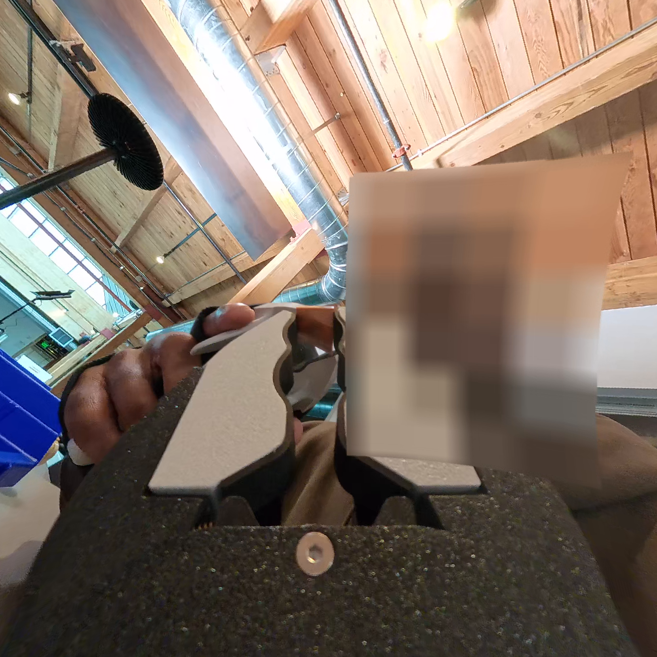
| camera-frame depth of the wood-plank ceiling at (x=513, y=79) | 1.91 m |
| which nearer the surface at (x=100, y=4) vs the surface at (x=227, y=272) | the surface at (x=100, y=4) |
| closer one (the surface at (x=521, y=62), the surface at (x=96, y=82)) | the surface at (x=521, y=62) |
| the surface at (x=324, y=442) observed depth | 0.37 m |
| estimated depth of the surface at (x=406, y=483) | 0.06 m |
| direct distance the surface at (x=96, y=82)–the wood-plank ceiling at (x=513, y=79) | 3.83 m |
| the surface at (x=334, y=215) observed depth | 2.16 m |
